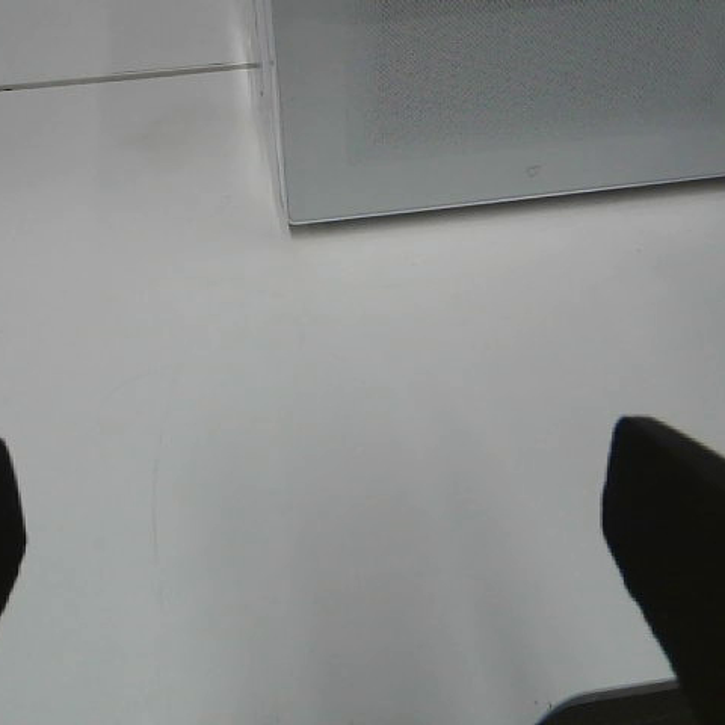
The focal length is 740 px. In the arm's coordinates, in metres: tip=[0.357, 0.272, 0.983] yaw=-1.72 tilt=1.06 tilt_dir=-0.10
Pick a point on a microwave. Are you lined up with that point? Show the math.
Microwave: at (405, 104)
Where the gripper would land if lowered straight down: below the image
Offset right in the image ≈ 0.049 m
Offset up in the image ≈ 0.355 m
Image right, in the arm's axes = (cos(yaw), sin(yaw)) = (cos(-1.72), sin(-1.72)) = (-0.149, -0.989)
Image up, in the arm's axes = (-sin(yaw), cos(yaw)) = (0.989, -0.149)
Move = offset right × image right + offset up × image up = 0.049 × (-0.149, -0.989) + 0.355 × (0.989, -0.149) = (0.344, -0.101) m
New position = tip + move = (0.357, 0.272) + (0.344, -0.101) = (0.701, 0.171) m
Length of the move = √(0.344² + (-0.101)²) = 0.359 m
Lined up (within 0.02 m)? 0.359 ≥ 0.02, so no
